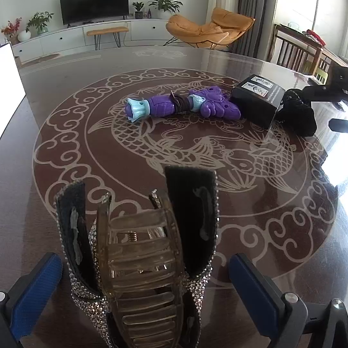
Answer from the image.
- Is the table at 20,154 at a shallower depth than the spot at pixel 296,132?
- Yes
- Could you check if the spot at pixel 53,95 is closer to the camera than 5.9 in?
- No
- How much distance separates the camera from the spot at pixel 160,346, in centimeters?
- 6.6 cm
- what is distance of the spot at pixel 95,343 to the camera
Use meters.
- 0.077 m
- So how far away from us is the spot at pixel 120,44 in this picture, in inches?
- 86.5 in
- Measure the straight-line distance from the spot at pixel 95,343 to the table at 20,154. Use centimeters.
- 19.1 cm
